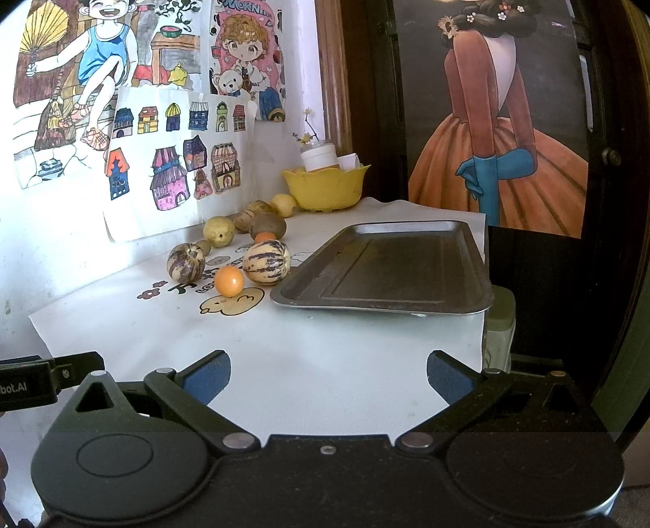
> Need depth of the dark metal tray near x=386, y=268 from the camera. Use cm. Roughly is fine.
About 36cm.
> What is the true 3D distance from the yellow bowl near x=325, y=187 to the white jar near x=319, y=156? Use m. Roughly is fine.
About 0.08m.
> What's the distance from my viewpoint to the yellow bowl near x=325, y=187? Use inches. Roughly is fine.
About 25in.
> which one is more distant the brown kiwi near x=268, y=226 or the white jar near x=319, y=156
The white jar.
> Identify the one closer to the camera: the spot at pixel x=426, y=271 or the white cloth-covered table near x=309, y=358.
The white cloth-covered table near x=309, y=358.
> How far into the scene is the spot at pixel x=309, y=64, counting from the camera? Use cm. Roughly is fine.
About 70cm.
